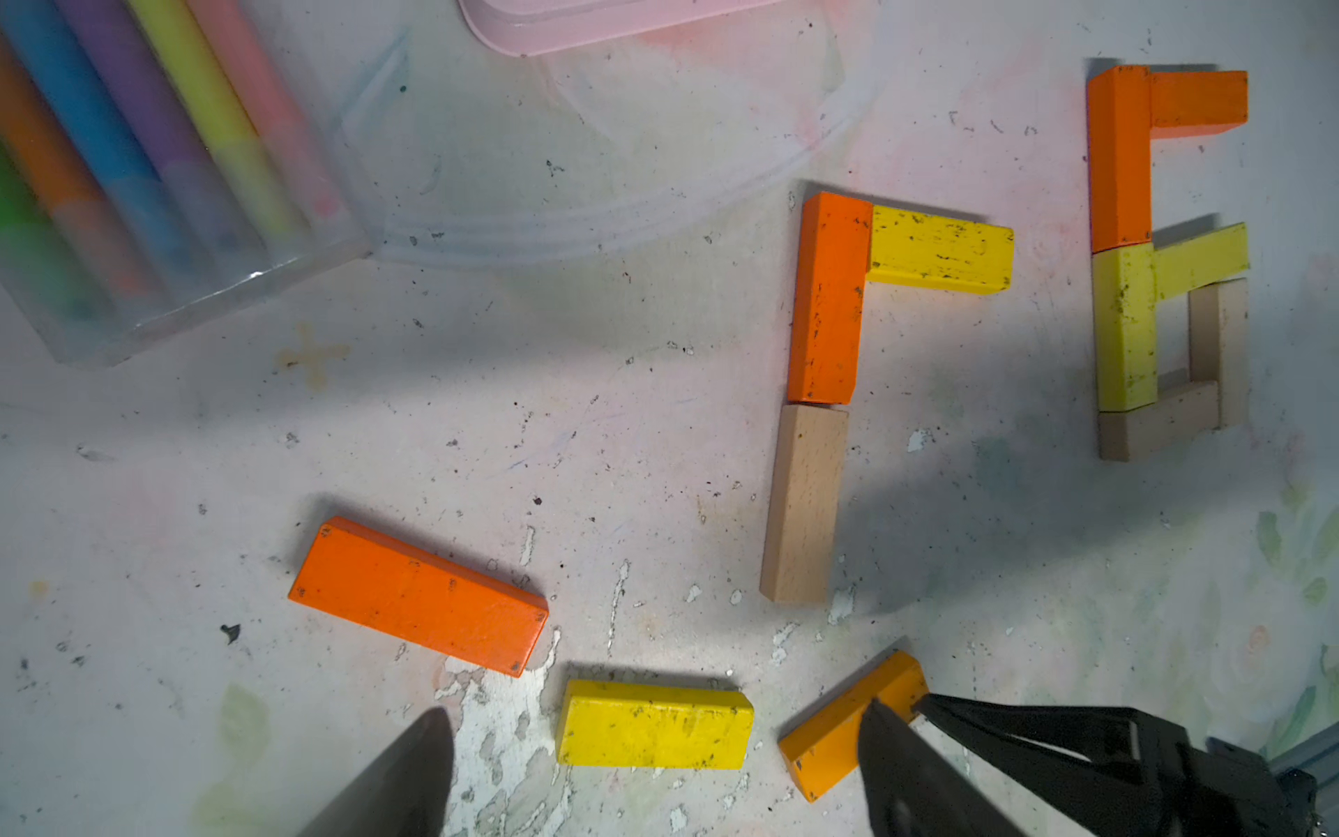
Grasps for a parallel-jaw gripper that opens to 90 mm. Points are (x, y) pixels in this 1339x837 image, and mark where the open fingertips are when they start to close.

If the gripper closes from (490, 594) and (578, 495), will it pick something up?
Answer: No

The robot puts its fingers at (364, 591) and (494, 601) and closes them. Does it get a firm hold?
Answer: No

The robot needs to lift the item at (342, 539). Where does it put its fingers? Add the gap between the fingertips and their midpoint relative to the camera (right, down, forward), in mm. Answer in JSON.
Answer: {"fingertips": [[401, 659], [462, 532]], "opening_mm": 53, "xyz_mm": [-90, 56, 189]}

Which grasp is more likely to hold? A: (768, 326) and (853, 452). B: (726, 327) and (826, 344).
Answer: A

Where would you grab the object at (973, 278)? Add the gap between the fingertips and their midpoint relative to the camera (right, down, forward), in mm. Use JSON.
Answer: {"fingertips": [[763, 391], [856, 403]], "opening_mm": 54, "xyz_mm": [76, -22, 229]}

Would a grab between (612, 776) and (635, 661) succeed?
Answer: Yes

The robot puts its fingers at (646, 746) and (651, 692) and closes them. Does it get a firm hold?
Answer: No

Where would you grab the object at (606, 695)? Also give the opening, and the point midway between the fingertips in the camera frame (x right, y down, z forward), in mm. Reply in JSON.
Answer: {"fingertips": [[642, 778], [667, 660]], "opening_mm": 54, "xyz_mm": [0, 121, 222]}

